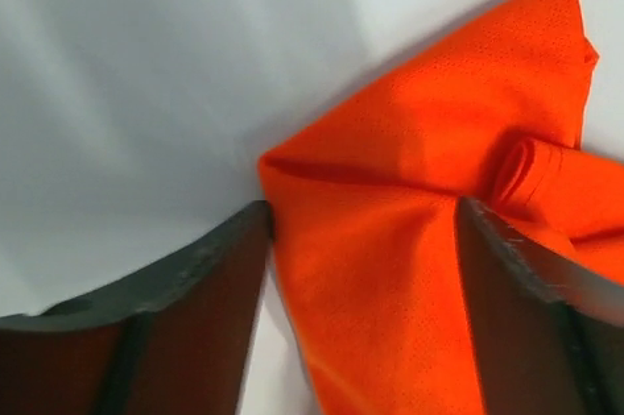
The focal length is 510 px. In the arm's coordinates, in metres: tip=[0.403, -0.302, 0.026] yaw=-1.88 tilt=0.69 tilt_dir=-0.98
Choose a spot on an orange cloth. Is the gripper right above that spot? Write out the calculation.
Orange cloth: at (479, 117)
Spot straight below the gripper: (356, 203)
Error right in the picture ≈ 0.044 m
Error up in the picture ≈ 0.019 m
Picture right, in the arm's axes = (cos(yaw), sin(yaw)) = (cos(-1.88), sin(-1.88)) = (-0.304, -0.953)
Picture up, in the arm's axes = (-sin(yaw), cos(yaw)) = (0.953, -0.304)
Move = error right * picture right + error up * picture up = 0.044 * (-0.304, -0.953) + 0.019 * (0.953, -0.304) = (0.005, -0.048) m
Goal = tip + move = (0.403, -0.302) + (0.005, -0.048) = (0.408, -0.350) m
Length of the move = sqrt(0.005^2 + (-0.048)^2) = 0.048 m
Lined up (within 0.02 m)? 0.048 >= 0.02, so no
